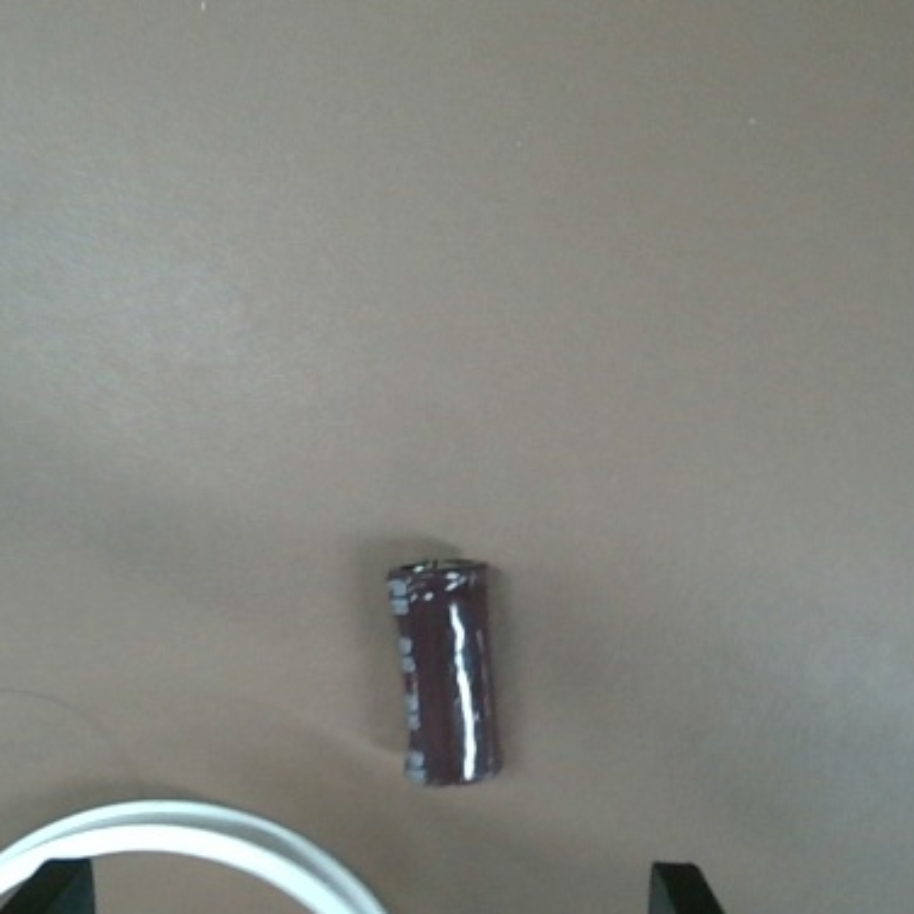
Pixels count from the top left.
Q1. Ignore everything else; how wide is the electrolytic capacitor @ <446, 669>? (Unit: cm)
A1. I'd put it at 2.5 centimeters.

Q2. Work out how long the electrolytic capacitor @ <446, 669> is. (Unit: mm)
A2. My estimate is 64 millimeters.

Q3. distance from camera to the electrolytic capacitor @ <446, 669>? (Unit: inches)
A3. That's 10.4 inches.

